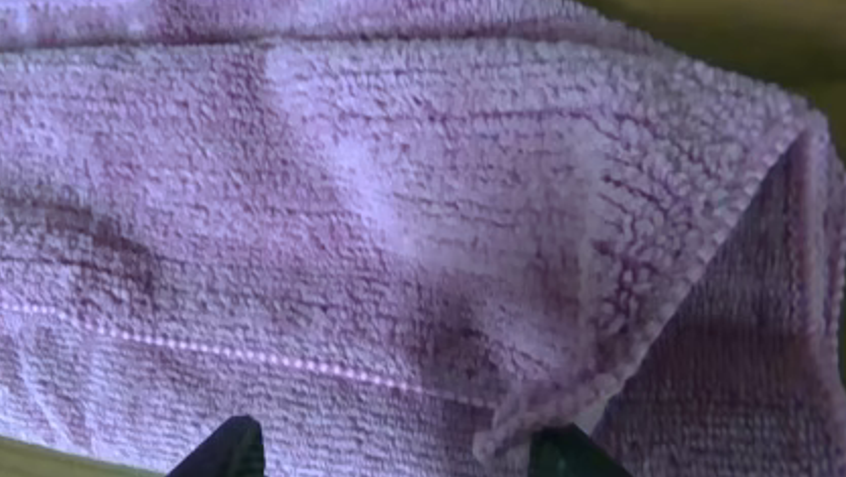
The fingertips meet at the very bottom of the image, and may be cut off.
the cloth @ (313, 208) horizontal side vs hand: Left.
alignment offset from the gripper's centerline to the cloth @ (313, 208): Left: 0.015 m, up: 0.020 m.
